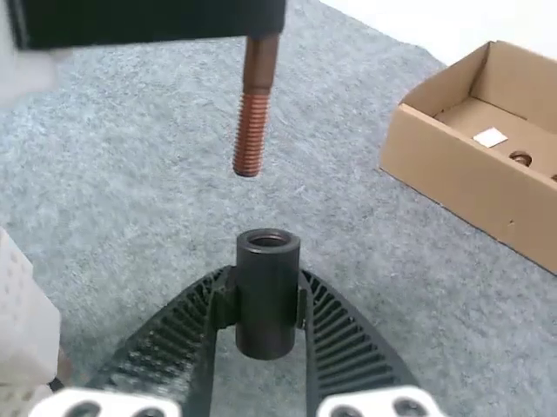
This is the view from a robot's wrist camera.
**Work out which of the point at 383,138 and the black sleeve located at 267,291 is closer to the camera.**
black sleeve located at 267,291

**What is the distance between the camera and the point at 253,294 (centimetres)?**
12.1

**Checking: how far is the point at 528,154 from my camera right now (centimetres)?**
38.5

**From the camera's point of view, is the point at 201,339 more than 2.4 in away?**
yep

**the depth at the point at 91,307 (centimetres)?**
25.2

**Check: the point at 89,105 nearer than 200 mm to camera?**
nope

